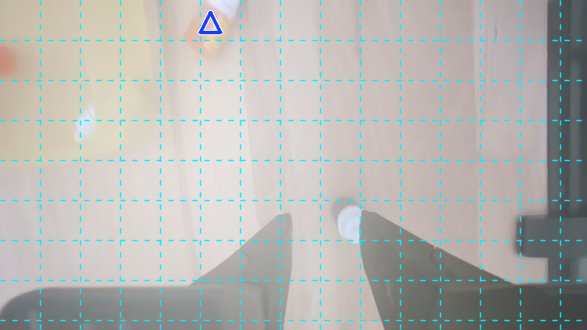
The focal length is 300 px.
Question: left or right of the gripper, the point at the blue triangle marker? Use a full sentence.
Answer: Measured against the claw, the point at the blue triangle marker lies left.

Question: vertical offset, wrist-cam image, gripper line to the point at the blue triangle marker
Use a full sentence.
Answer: The TCP, moving up or down in the tool frame to center on the point at the blue triangle marker, needs to go 76 mm up.

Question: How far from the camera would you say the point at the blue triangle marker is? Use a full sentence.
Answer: From where the picture was taken, the point at the blue triangle marker is about 164 mm away.

